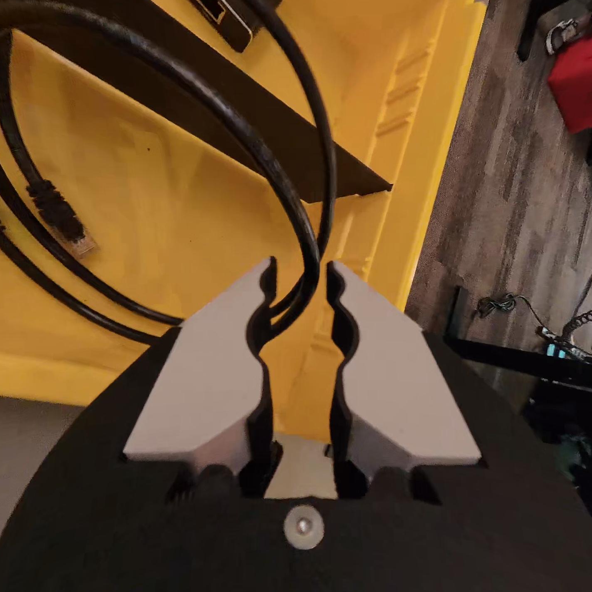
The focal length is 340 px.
Is the spot at pixel [567, 277] nearer to the point the photo was taken from than the black divider located at [144, 82]? True or false?
false
farther from camera: the spot at pixel [104, 507] than the spot at pixel [511, 211]? True or false?
false
Which is nearer in depth, the spot at pixel [30, 287] or the yellow bin located at [400, 113]?
spot at pixel [30, 287]
Length of the straight line joining the yellow bin located at [400, 113] and the black divider located at [144, 82], in cm? Just the number.
14.2
camera to the spot at pixel [568, 104] distance pls
Report lengths in cm. Just the number.
191.8
What is the distance between the camera and the spot at pixel [96, 502], in cm? Just the number.
5.7
